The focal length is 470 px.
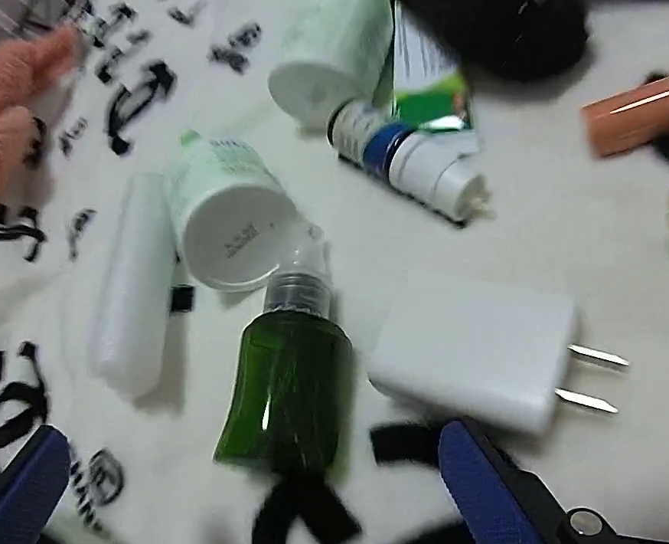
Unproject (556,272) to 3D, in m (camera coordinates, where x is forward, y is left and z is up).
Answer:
(0.125, -0.064, 0.001)

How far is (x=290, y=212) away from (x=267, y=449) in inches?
3.33

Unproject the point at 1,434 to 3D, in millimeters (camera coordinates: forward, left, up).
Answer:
(228, 205, -101)

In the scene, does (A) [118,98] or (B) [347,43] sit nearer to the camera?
(B) [347,43]

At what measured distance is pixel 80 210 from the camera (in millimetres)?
326

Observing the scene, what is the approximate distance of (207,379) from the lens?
0.170m

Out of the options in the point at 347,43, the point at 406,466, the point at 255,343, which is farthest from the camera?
the point at 347,43

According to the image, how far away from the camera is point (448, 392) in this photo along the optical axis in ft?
0.374

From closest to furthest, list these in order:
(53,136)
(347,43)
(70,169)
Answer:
(347,43)
(70,169)
(53,136)

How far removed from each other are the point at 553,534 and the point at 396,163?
4.94 inches

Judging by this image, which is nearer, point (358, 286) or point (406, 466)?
point (406, 466)

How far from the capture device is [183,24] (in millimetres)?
411

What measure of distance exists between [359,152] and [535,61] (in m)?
0.079

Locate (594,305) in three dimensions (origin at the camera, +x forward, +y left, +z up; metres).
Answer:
(0.115, -0.072, -0.008)

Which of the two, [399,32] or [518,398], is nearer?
[518,398]

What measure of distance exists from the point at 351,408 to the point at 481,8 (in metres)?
0.150

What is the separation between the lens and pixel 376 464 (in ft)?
0.412

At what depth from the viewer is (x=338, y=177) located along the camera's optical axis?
0.189m

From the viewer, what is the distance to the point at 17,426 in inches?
9.00

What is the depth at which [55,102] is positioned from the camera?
0.521 m

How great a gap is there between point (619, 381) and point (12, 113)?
54.3 centimetres

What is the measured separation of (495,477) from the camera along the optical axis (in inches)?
3.36

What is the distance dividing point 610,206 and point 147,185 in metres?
0.197
